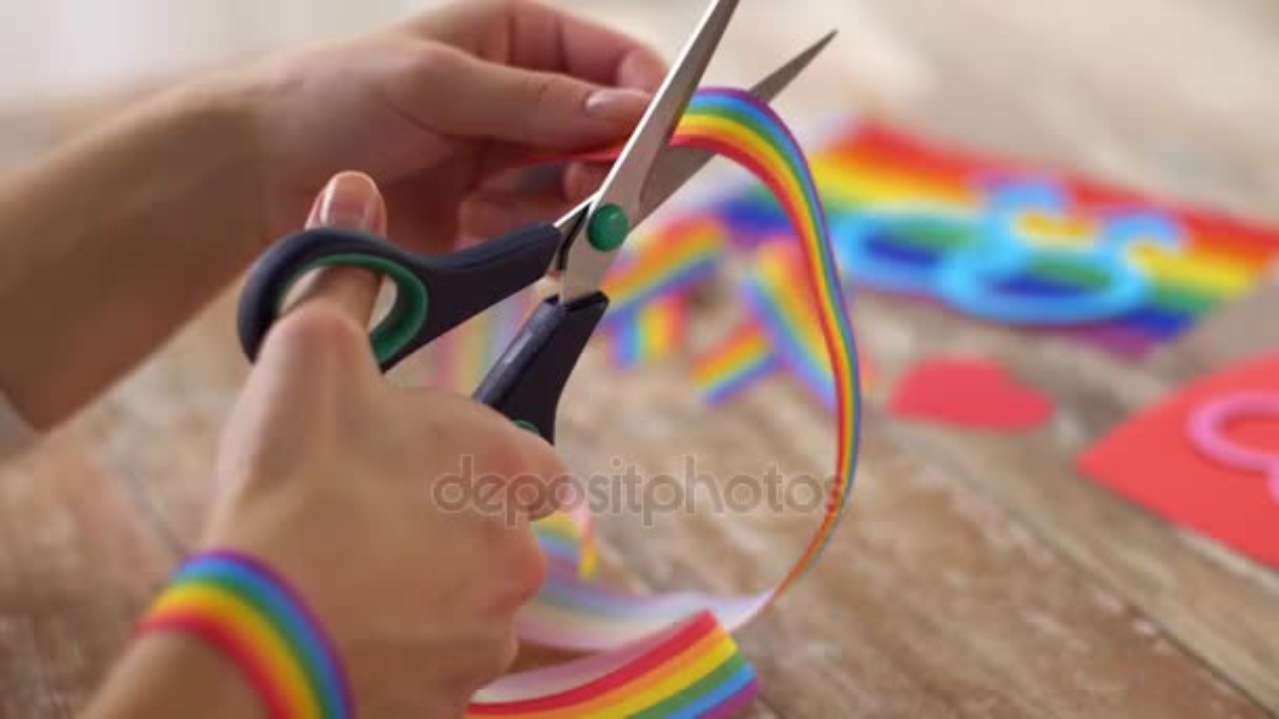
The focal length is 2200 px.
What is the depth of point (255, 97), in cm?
70.9
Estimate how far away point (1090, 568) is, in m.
0.70
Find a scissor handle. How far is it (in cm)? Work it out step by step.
Pixel: (411, 276)
Edges: (242, 293), (545, 272)
Size in pixels = √((545 − 242)² + (293 − 272)²) = 304 px
Actual size ≈ 8.0 cm
Distance = focal length × actual size / size in pixels = 2200 × 8.0 / 304 = 57.9 cm
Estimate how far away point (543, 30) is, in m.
0.73
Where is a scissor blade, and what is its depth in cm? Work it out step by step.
Pixel: (699, 158)
Edges: (632, 217), (836, 30)
Size in pixels = √((836 − 632)² + (217 − 30)²) = 277 px
Actual size ≈ 8.1 cm
Distance = focal length × actual size / size in pixels = 2200 × 8.1 / 277 = 64.3 cm
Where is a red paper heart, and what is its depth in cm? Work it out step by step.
Pixel: (970, 396)
Edges: (897, 387), (1052, 406)
Size in pixels = √((1052 − 897)² + (406 − 387)²) = 156 px
Actual size ≈ 5.7 cm
Distance = focal length × actual size / size in pixels = 2200 × 5.7 / 156 = 80.4 cm
